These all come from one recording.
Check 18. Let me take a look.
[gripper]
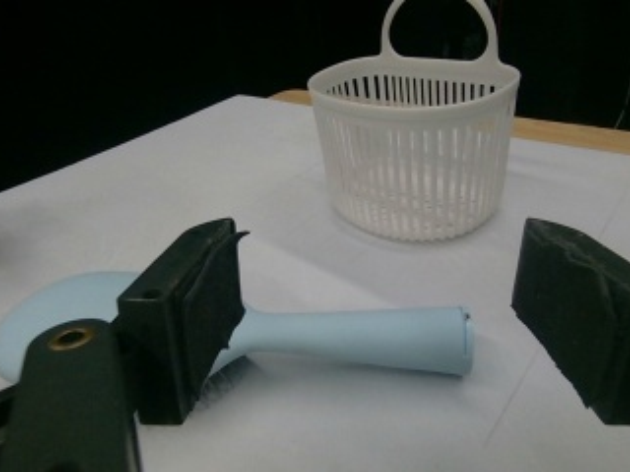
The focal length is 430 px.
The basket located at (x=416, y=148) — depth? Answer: 230 mm.
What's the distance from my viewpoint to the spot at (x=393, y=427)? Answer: 179 mm.
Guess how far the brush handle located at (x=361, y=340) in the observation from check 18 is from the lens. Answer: 188 mm.
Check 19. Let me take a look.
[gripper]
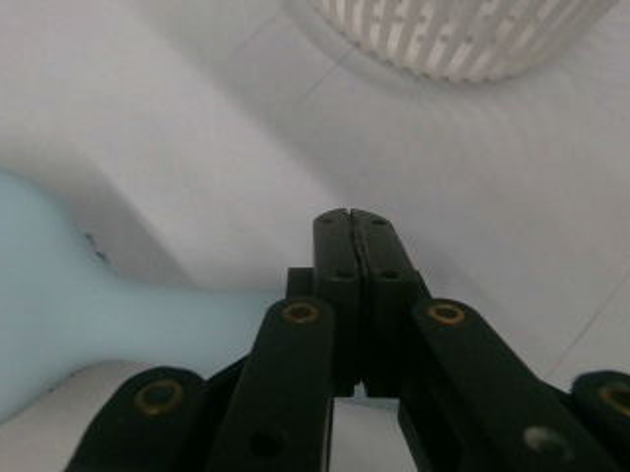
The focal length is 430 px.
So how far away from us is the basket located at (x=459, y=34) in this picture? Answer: 118 mm.
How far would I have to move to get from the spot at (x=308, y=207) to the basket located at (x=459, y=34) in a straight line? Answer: 68 mm.
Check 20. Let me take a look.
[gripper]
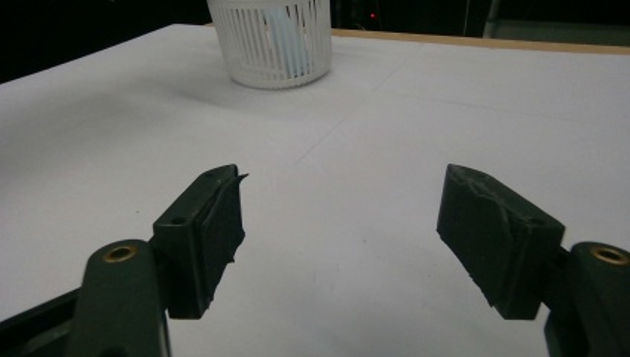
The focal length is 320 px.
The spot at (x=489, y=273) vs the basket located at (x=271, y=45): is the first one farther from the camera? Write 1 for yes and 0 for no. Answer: 0
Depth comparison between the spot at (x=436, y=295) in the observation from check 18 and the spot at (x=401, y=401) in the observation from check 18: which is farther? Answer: The spot at (x=436, y=295) in the observation from check 18.
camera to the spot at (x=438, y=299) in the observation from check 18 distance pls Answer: 233 mm.
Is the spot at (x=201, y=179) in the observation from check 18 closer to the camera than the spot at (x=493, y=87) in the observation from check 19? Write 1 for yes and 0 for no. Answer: 0
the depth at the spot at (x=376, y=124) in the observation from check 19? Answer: 148 mm.
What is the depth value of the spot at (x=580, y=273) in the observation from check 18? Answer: 77 mm.
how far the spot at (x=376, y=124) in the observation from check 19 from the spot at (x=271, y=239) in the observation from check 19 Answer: 54 mm.
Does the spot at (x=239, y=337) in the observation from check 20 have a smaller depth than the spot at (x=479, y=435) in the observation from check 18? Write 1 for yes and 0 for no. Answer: 1
